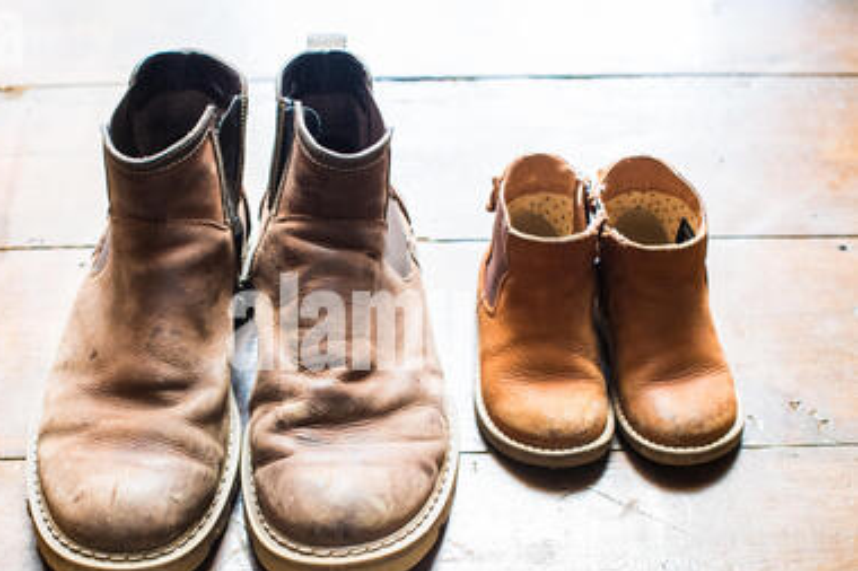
**How long do you think the small tan boot near x=662, y=319 is (millimeters)?**
176 millimetres

**will need to grip the small tan boot near x=662, y=319, how wide is it
In millimeters, please.**
60 millimetres

**How far off is the adult leather boot near x=150, y=341 from whoever took this picture (millimeters)?**
698 millimetres

**what depth is the small tan boot near x=662, y=319 at
In millimeters, please.**
727 millimetres

